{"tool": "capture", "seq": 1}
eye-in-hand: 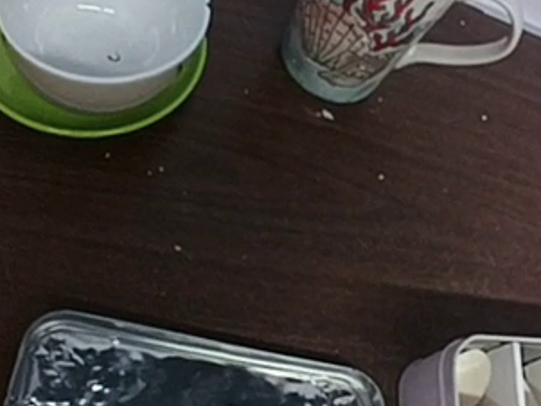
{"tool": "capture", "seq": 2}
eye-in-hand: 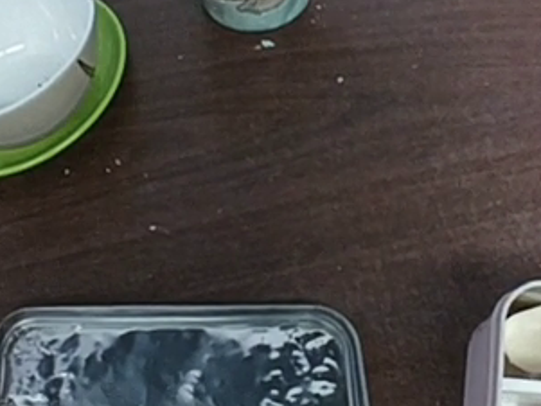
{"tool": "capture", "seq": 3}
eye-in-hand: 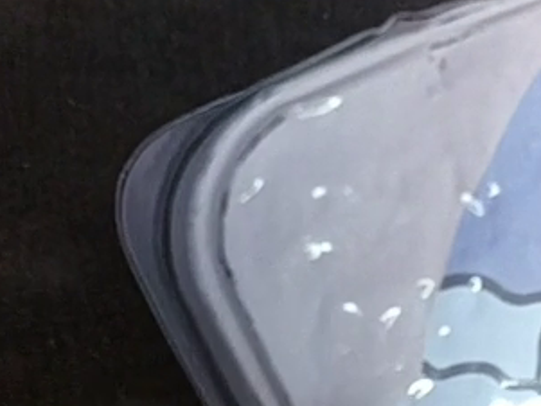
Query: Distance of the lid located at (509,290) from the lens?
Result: 0.088m.
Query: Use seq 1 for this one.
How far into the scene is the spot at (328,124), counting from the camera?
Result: 0.397m.
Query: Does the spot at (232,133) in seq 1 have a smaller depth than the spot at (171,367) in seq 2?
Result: No.
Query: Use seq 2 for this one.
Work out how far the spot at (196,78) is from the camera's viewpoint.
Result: 0.373m.
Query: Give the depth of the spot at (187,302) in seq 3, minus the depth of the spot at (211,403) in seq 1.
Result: -0.216m.
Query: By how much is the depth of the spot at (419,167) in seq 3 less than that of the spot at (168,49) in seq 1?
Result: 0.249m.
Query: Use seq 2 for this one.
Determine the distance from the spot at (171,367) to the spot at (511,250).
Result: 0.187m.
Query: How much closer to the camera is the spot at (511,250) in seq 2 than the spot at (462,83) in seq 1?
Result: 0.157m.
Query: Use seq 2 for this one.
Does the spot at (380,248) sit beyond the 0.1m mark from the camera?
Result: Yes.
